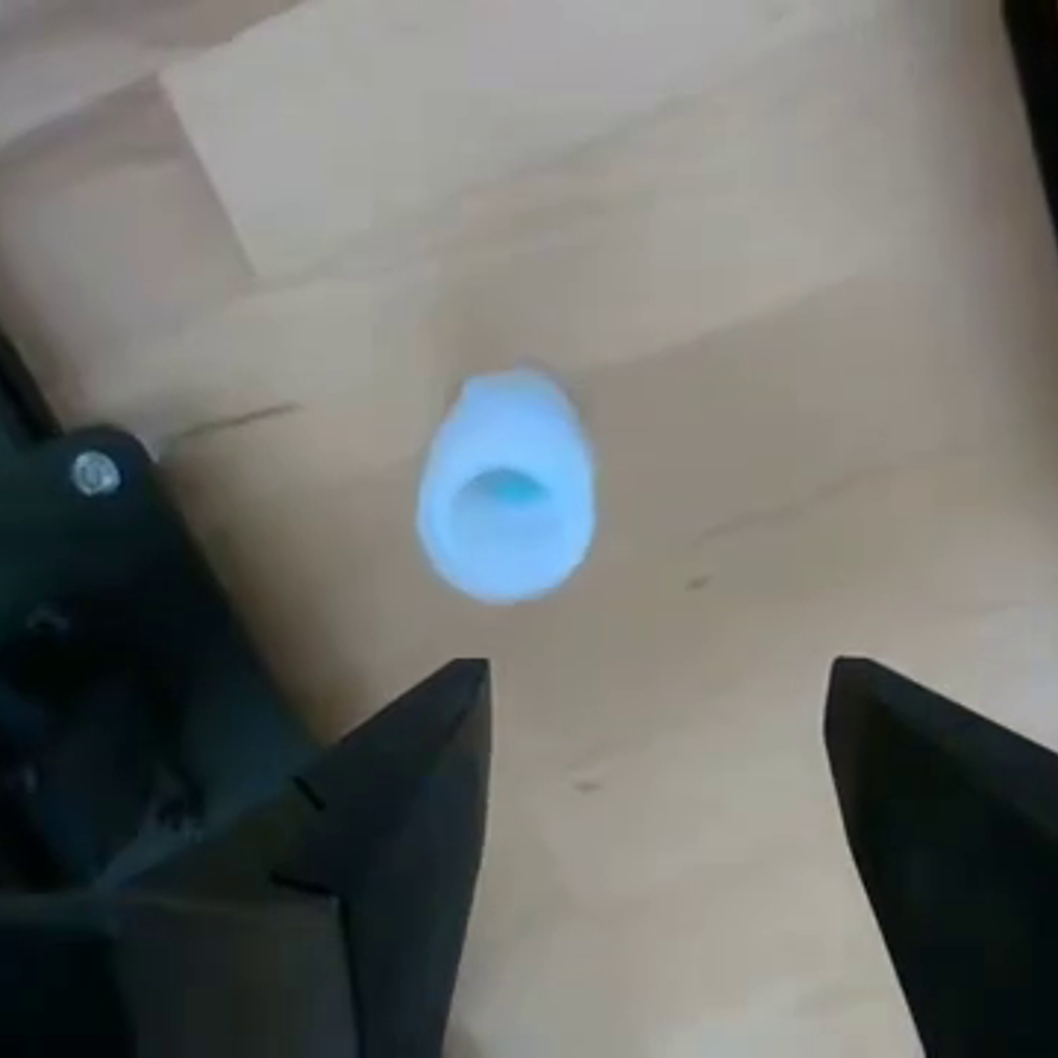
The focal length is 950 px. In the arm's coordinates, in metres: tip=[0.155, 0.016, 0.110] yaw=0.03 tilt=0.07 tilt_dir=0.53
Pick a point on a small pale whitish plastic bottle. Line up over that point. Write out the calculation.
Small pale whitish plastic bottle: pixel (506, 495)
Spot straight below the gripper: (605, 533)
Error right in the image: about -0.017 m
Error up in the image: about 0.008 m
Image right, in the arm's axes = (cos(yaw), sin(yaw)) = (cos(0.03), sin(0.03)) = (1.000, 0.030)
Image up, in the arm's axes = (-sin(yaw), cos(yaw)) = (-0.030, 1.000)
Move = error right * image right + error up * image up = -0.017 * (1.000, 0.030) + 0.008 * (-0.030, 1.000) = (-0.017, 0.007) m
Target = tip + move = (0.155, 0.016) + (-0.017, 0.007) = (0.138, 0.023) m
Length of the move = sqrt((-0.017)^2 + 0.007^2) = 0.018 m
Lined up to begin with (within 0.02 m)? 0.018 < 0.02, so yes
